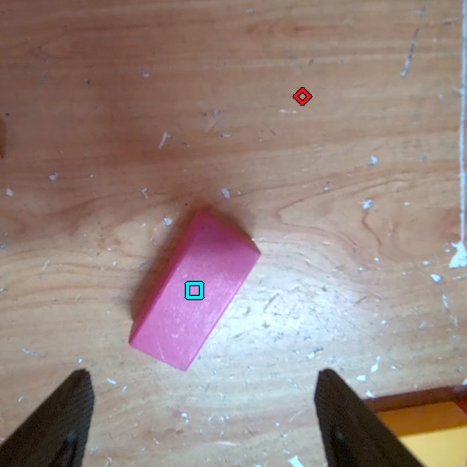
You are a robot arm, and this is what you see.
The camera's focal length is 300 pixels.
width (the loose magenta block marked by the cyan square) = 29 mm
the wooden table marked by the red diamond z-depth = 119 mm
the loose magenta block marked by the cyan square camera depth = 120 mm
